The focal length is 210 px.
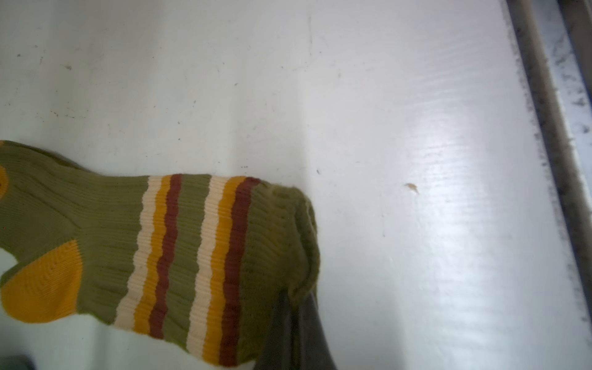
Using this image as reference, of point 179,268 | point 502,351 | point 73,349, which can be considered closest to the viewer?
point 502,351

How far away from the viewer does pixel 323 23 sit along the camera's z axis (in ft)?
0.401

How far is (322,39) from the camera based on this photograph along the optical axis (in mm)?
121

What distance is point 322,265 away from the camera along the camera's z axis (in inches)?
3.95

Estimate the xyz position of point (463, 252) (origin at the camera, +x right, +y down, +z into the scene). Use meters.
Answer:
(0.068, 0.026, 0.084)

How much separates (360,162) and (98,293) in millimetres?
180

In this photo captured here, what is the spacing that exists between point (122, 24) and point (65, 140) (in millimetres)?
111

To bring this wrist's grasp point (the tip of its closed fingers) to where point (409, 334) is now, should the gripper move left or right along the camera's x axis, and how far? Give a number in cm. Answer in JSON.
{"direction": "right", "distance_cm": 4.8}

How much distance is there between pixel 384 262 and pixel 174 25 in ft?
0.710

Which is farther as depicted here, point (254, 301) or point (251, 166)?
point (251, 166)

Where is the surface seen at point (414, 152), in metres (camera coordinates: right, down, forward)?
(0.055, -0.014, 0.096)

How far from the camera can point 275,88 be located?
0.409 feet

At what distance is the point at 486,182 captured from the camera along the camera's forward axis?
0.282 feet

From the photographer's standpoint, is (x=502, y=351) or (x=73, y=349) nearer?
(x=502, y=351)

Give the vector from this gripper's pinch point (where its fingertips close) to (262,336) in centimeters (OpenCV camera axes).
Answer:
(-1.5, 1.5, 0.2)

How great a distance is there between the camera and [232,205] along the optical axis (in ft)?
0.372

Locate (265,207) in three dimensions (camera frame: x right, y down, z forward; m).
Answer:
(-0.016, 0.011, 0.107)

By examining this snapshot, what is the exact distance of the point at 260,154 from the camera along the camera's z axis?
120 mm

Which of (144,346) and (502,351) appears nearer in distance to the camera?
(502,351)

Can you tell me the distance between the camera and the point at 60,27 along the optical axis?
223 millimetres

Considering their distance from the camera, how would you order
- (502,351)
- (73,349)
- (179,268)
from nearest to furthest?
(502,351) < (179,268) < (73,349)

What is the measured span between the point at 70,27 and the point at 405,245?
1.178 feet

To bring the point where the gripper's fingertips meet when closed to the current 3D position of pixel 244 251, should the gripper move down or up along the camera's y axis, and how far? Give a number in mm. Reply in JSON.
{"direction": "up", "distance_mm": 18}

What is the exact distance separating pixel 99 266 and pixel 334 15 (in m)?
0.210

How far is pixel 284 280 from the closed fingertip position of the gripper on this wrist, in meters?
0.011

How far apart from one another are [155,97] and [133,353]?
0.162 metres

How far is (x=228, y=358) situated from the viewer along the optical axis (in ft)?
0.332
